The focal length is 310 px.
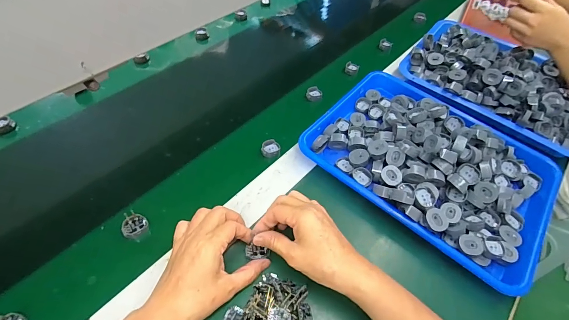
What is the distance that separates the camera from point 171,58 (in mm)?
744

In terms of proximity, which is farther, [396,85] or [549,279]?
[549,279]

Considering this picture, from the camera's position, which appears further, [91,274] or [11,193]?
[11,193]

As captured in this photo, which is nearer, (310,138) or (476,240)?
(476,240)

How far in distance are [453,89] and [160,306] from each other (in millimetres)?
525

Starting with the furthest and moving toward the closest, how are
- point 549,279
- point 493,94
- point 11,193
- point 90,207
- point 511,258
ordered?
1. point 549,279
2. point 90,207
3. point 11,193
4. point 493,94
5. point 511,258

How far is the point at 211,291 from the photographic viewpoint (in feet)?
1.04

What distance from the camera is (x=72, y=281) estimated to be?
37.8 centimetres

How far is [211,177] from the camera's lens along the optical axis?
473 millimetres

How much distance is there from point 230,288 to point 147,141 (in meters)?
0.63

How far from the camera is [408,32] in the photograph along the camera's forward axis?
73.2 cm

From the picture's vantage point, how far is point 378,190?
0.41 meters

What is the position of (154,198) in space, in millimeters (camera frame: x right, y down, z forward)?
(-181, 53, 446)

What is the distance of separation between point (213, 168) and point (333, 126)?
194mm

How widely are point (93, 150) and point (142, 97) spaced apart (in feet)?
0.56

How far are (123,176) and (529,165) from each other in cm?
87.4

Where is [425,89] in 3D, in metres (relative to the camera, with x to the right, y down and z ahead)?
(0.252, -0.126, 0.540)

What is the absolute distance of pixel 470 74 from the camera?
54.5cm

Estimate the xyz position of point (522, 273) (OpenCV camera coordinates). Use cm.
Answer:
(28.2, 13.4, 36.3)

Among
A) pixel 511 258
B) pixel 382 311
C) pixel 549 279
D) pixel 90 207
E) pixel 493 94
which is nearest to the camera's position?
pixel 382 311

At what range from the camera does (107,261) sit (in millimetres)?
397

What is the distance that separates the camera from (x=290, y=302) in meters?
0.34

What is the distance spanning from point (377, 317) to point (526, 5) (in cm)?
55.9
